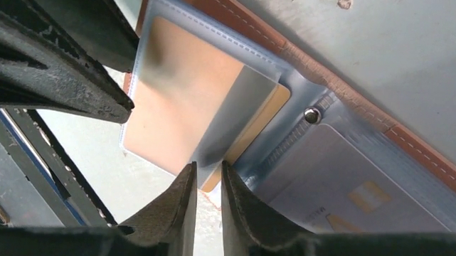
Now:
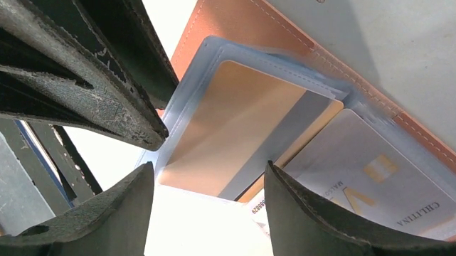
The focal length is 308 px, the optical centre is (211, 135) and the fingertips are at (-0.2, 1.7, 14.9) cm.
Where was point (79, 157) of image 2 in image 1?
[68, 158]
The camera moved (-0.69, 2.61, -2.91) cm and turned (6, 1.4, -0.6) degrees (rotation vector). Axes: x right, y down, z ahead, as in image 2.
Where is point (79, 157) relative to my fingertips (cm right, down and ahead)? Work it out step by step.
In image 1: (68, 158)
Lens distortion: small
With the camera's turn undone = (68, 158) rotated by (-6, -1.4, 0.6) degrees = (56, 190)
Disparity in y = 190 - 157 = 33 px
Pixels from centre = 190 - 135 = 55 px
Depth = (focal length * move down - pixels from centre * move ahead) / disparity = (308 * 2.61 - 55 * (-2.91)) / 33 = (803.88 - (-160.05)) / 33 = 963.93 / 33 = 29.2 cm
Right of the camera = (x - centre x) * depth / focal length = (79 - 211) * 29.2 / 308 = -12.5 cm
Down from the camera = (y - centre y) * depth / focal length = (157 - 135) * 29.2 / 308 = 2.1 cm
From the fingertips = (right, down, depth) - fingertips = (-12.5, 2.1, 29.2) - (-0.2, 1.7, 14.9) = (-12.3, 0.4, 14.3) cm
Would the fingertips close on that exact spot? no
